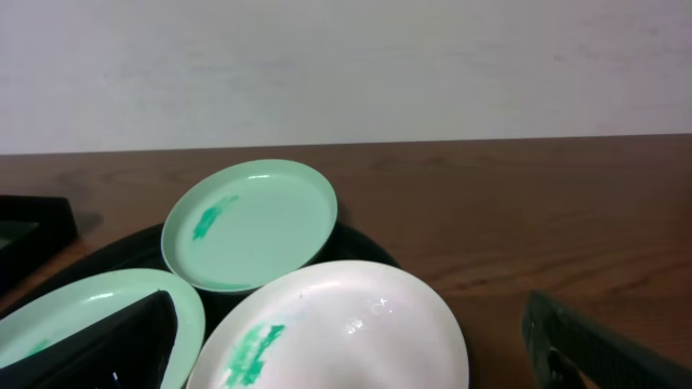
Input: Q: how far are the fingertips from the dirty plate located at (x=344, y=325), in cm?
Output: About 18.8 cm
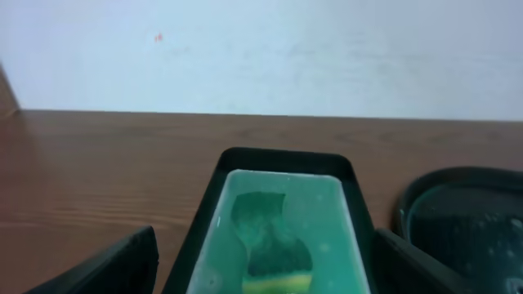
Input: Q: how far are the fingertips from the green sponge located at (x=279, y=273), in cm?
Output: About 16.0 cm
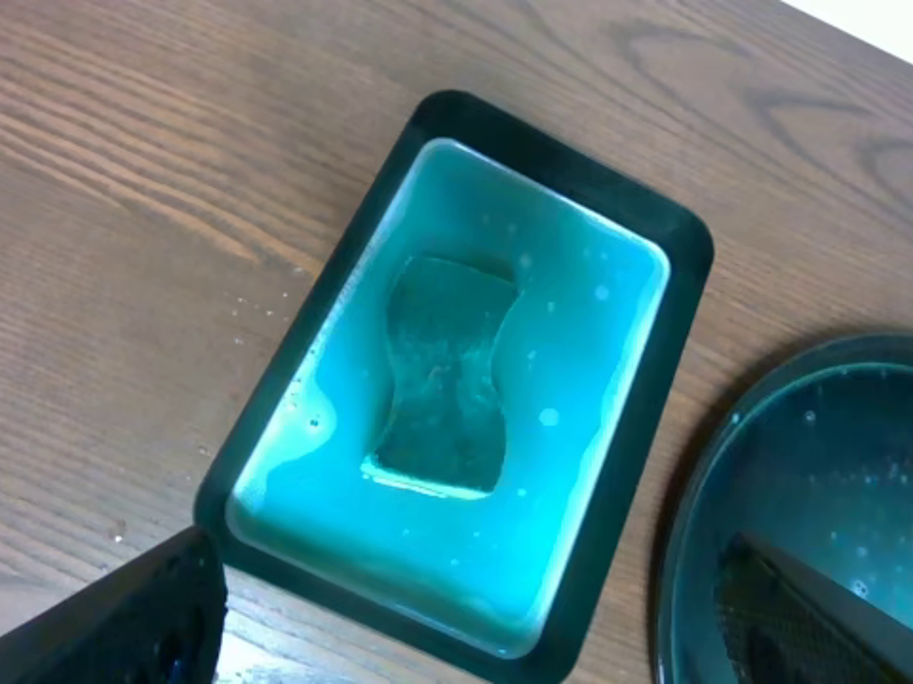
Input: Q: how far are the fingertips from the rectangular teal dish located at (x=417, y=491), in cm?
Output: About 23.1 cm
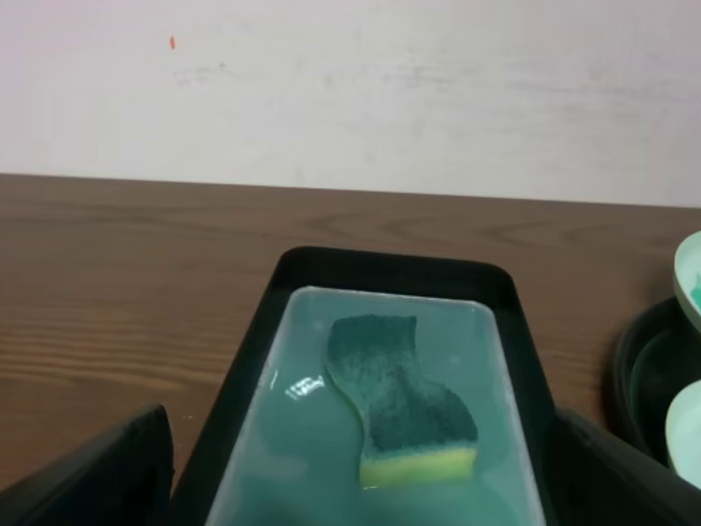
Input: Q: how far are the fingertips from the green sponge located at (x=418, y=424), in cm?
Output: About 21.3 cm
